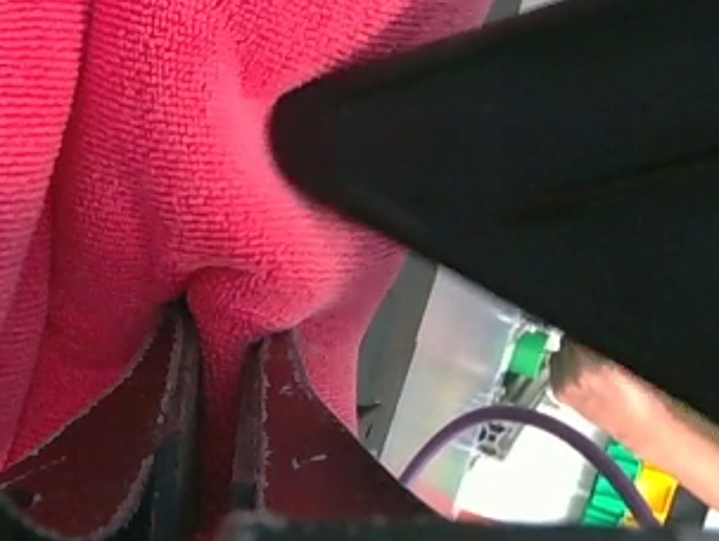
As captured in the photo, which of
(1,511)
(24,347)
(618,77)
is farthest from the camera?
(24,347)

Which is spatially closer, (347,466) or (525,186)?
(347,466)

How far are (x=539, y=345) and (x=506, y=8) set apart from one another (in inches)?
20.97

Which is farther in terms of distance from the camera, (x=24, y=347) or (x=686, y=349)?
(x=24, y=347)

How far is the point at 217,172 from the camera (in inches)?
4.79

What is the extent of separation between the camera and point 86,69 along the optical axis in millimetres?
123

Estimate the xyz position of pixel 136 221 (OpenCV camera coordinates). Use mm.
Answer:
(-31, -7, 127)

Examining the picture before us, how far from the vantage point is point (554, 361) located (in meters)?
0.925

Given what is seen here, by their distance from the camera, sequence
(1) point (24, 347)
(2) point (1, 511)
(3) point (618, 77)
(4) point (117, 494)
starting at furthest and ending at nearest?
(1) point (24, 347) → (3) point (618, 77) → (4) point (117, 494) → (2) point (1, 511)

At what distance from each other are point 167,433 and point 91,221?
0.047m

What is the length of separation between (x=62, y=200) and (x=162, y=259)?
0.70 inches

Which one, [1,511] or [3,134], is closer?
[1,511]

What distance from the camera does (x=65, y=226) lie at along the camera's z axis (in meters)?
0.132

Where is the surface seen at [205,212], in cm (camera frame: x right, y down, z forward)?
(-2.1, -0.8, 12.3)

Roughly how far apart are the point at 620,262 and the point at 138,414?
6.0 cm

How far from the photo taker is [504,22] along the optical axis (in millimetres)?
114

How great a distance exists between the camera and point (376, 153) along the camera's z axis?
0.123m

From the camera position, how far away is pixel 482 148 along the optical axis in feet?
0.388

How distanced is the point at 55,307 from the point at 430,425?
0.423m

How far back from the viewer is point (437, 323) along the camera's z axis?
0.464 metres

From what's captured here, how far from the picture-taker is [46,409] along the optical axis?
0.145 meters

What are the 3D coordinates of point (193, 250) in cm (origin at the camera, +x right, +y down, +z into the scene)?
(-2.3, -0.3, 12.6)

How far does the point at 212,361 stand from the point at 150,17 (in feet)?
0.147
